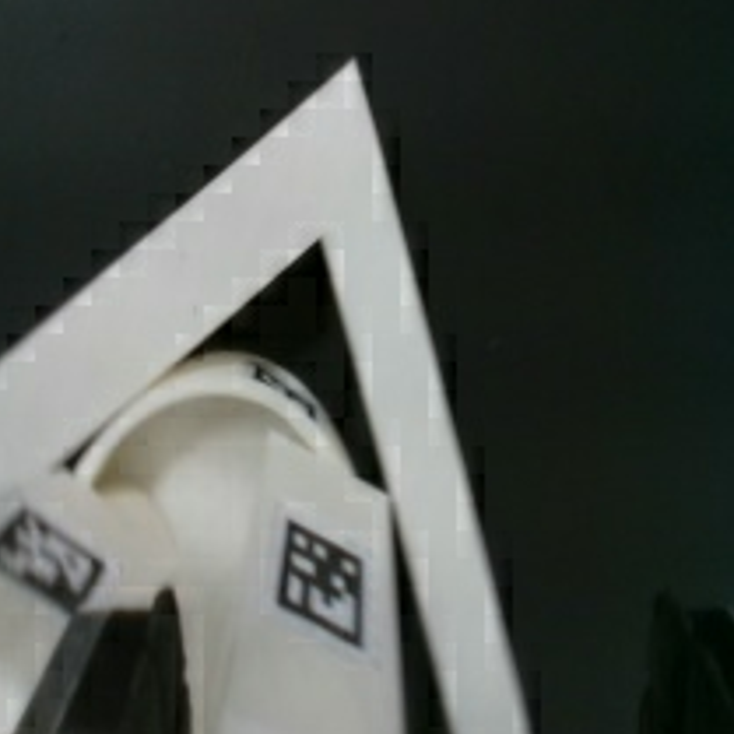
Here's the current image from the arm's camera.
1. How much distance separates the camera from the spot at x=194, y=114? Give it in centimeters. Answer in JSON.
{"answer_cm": 17.7}
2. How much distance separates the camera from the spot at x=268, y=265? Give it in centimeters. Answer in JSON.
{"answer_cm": 15.3}
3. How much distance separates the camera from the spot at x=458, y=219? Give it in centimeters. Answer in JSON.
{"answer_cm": 19.1}
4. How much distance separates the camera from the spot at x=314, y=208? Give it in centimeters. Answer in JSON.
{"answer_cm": 15.4}
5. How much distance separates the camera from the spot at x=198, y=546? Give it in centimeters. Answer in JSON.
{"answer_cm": 17.8}
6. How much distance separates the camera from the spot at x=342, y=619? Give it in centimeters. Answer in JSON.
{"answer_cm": 12.3}
